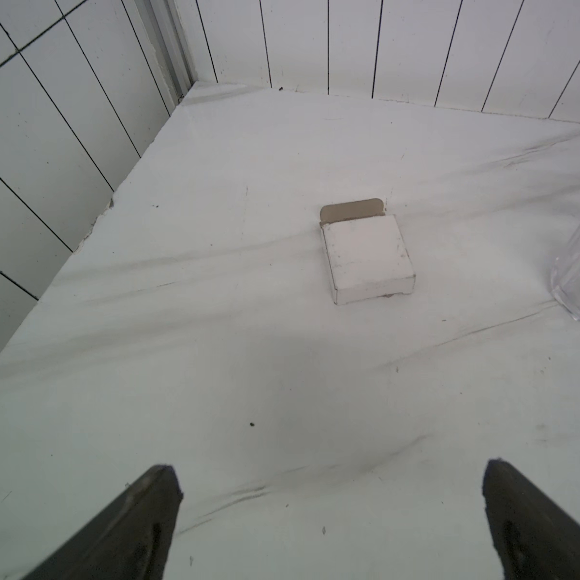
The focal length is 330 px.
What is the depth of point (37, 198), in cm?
29.2
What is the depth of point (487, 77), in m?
0.360
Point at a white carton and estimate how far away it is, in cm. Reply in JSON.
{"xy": [368, 259], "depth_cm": 23.9}
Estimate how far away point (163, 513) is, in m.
0.088
